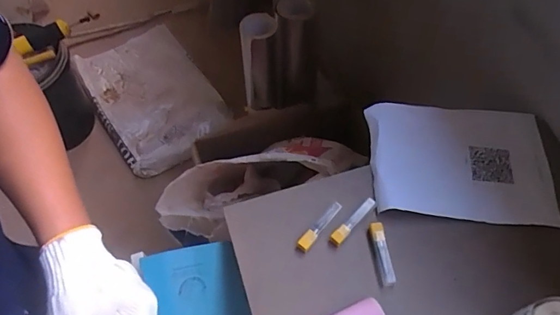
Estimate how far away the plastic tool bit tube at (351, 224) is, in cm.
63.2
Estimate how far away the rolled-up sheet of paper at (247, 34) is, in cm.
126.3
